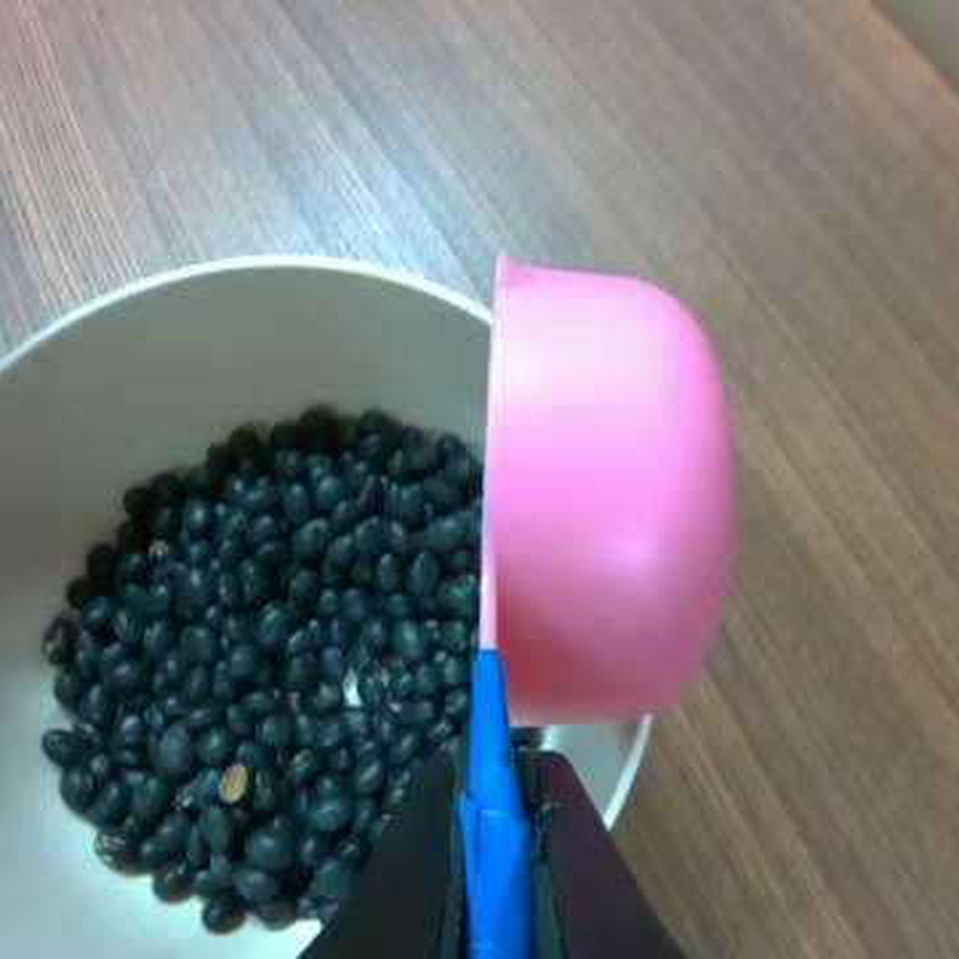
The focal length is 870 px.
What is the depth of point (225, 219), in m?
0.337
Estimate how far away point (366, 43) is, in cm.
37.3
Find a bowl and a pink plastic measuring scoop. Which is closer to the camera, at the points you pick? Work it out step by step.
Bowl: pixel (238, 342), depth: about 22.7 cm
Pink plastic measuring scoop: pixel (606, 414), depth: about 12.3 cm
Compare the depths: 12.3 < 22.7
Closer: pink plastic measuring scoop
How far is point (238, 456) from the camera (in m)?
0.243
